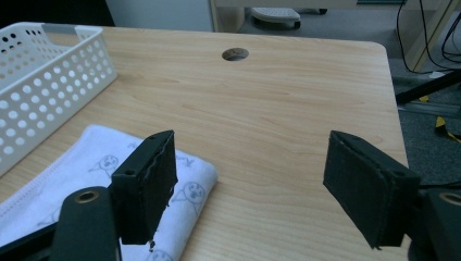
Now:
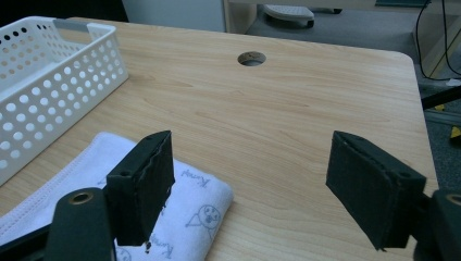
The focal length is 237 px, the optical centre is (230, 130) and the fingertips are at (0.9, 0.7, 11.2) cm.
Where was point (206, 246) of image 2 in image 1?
[191, 219]
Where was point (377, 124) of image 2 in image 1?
[353, 106]
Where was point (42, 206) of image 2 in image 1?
[36, 193]
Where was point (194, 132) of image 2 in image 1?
[181, 122]
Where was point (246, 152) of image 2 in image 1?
[230, 138]
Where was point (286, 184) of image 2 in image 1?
[268, 163]
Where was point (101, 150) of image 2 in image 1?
[91, 141]
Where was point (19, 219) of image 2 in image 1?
[13, 205]
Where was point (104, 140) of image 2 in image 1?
[94, 132]
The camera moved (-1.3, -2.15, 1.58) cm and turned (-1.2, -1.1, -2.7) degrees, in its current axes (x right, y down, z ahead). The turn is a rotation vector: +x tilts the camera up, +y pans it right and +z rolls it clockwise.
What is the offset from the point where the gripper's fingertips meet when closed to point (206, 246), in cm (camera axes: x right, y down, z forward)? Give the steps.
Match in image 1: (191, 219)
Lens distortion: small
Without the rotation = (191, 219) rotated by (1.2, 1.1, 2.7) degrees = (192, 211)
Disparity in y = 211 - 246 = -35 px
Pixels from centre = 211 - 130 = 81 px
Depth = (focal length * move down - pixels from centre * move ahead) / disparity = (237 * (-2.15) - 81 * 1.58) / (-35) = (-509.55 - 127.98) / (-35) = -637.53 / (-35) = 18.2 cm
Right of the camera = (x - centre x) * depth / focal length = (206 - 230) * 18.2 / 237 = -1.8 cm
Down from the camera = (y - centre y) * depth / focal length = (246 - 130) * 18.2 / 237 = 8.9 cm
Offset = (right, down, depth) - fingertips = (-1.8, 8.9, 18.2) - (0.9, 0.7, 11.2) = (-2.7, 8.2, 7.0) cm
Between the fingers? no
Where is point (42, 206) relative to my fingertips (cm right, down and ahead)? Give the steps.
Match in image 1: (36, 193)
Lens distortion: small
Without the rotation = (36, 193) rotated by (1.2, 1.1, 2.7) degrees = (42, 178)
Disparity in y = 178 - 206 = -28 px
Pixels from centre = 178 - 130 = 48 px
Depth = (focal length * move down - pixels from centre * move ahead) / disparity = (237 * (-2.15) - 48 * 1.58) / (-28) = (-509.55 - 75.84) / (-28) = -585.39 / (-28) = 20.9 cm
Right of the camera ≈ -16.7 cm
Down from the camera ≈ 6.8 cm
Offset = (right, down, depth) - fingertips = (-16.7, 6.8, 20.9) - (0.9, 0.7, 11.2) = (-17.6, 6.1, 9.7) cm
Between the fingers? no
